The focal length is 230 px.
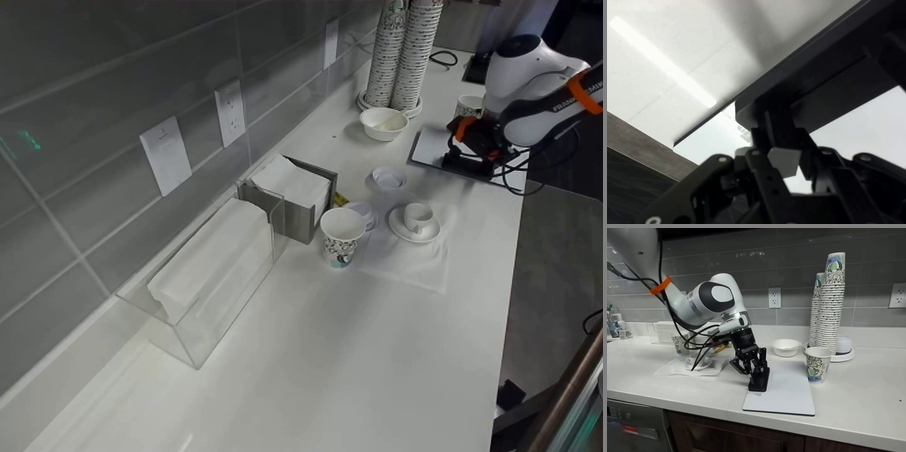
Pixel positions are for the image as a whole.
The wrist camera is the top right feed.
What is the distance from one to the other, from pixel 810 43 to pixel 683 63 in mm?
87

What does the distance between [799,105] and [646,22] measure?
0.390ft

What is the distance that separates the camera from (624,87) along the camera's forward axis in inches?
6.56

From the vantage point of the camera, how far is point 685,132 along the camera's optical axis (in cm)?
20.9

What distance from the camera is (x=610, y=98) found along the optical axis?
0.171 meters

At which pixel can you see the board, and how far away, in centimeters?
(711, 140), 21.8 centimeters

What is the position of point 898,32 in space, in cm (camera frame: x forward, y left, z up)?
(13.5, -7.9, 4.5)

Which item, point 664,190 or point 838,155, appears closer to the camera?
point 838,155

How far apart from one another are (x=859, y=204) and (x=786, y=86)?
94mm

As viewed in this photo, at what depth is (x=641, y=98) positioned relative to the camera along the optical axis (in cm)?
17.5

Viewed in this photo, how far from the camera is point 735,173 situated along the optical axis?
118 millimetres

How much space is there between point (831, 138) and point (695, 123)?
137mm

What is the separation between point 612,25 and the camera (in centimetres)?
13.5

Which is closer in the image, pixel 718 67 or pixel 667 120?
pixel 718 67

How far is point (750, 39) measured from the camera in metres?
0.155

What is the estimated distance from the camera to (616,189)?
1747mm

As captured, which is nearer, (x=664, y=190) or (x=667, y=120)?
(x=667, y=120)

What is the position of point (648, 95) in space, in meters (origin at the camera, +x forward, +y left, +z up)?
(0.174, 0.085, 0.013)
